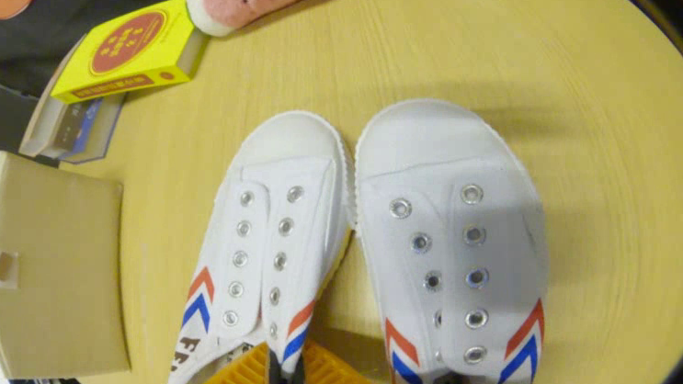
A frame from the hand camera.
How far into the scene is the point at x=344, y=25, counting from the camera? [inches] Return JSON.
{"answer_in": 8.7}

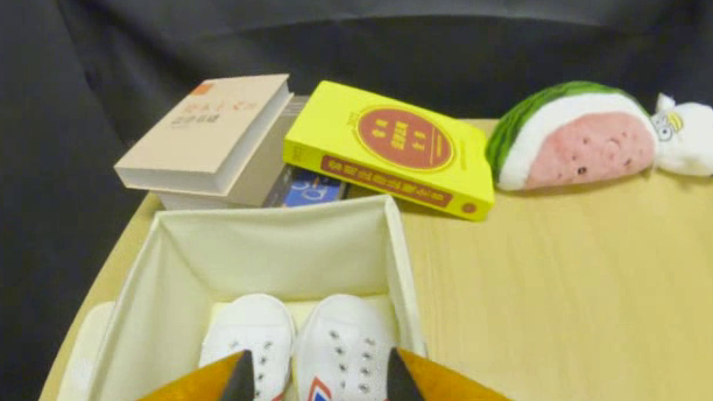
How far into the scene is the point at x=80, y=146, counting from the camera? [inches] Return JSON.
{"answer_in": 24.7}

